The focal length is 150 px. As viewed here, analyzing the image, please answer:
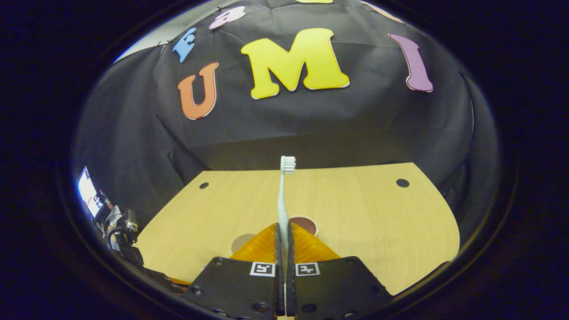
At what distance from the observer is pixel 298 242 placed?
0.329 feet

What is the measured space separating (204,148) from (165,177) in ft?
1.430

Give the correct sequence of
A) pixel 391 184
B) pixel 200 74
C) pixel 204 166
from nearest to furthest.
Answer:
pixel 391 184
pixel 200 74
pixel 204 166

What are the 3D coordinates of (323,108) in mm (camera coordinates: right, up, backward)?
(131, 220, -450)

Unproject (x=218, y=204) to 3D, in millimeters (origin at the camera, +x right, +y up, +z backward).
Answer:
(-242, -164, -454)

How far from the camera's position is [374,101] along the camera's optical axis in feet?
1.217

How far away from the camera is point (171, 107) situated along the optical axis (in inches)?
24.32

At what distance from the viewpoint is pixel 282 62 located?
395mm

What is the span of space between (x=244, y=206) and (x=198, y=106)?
0.600 meters

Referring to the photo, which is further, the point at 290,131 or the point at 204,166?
the point at 204,166

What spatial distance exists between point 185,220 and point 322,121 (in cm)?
63.4

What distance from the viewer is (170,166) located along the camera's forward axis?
76.9cm

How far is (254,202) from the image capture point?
0.448m

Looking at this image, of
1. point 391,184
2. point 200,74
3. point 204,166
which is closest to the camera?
point 391,184

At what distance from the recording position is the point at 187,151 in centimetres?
72.9

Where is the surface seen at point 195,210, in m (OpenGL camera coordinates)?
(-0.335, -0.194, -0.428)

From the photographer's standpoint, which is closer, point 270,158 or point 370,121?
point 370,121

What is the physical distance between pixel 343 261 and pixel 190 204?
1.929 feet

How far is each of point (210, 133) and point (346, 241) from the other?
74.0 cm

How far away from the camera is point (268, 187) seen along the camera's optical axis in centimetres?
51.3

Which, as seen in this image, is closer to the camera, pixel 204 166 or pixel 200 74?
pixel 200 74

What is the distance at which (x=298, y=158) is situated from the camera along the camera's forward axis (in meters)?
0.588

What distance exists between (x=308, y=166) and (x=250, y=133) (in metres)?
0.291
